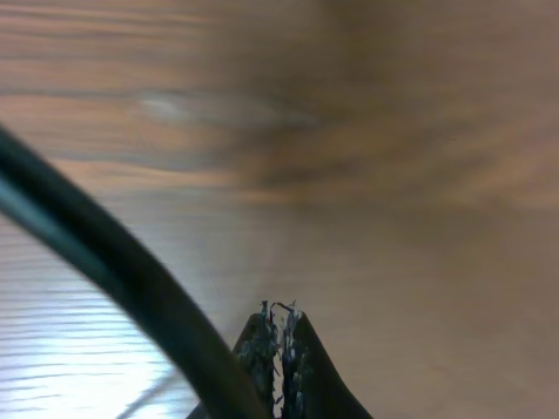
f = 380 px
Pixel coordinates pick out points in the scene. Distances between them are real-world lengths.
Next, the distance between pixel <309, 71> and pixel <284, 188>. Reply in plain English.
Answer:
It's about 0.061 meters.
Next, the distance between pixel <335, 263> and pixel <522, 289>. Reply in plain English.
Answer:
It's about 0.115 meters.
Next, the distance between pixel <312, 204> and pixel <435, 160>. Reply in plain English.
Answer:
It's about 0.073 meters.
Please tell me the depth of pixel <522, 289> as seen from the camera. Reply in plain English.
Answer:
About 0.223 meters.
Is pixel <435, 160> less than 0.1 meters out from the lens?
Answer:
no
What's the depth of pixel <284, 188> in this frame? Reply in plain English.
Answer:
It's 0.195 meters away.
